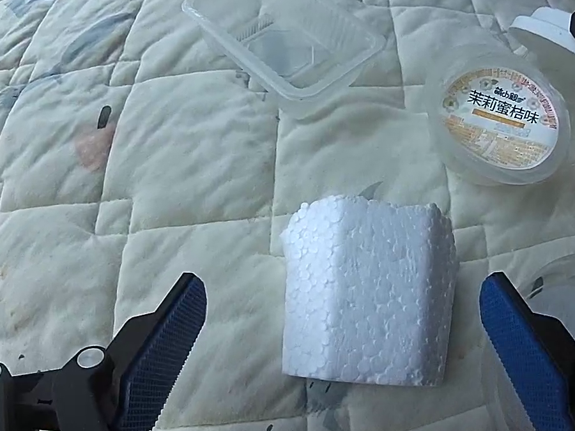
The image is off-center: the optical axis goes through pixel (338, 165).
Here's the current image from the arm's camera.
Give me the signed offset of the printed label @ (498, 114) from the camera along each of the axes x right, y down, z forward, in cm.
7.3, -2.7, 16.9

